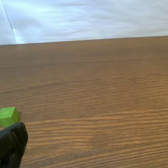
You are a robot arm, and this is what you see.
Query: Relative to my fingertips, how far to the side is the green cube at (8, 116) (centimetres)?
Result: left 17.6
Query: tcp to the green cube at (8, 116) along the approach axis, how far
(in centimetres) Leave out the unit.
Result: 14.7
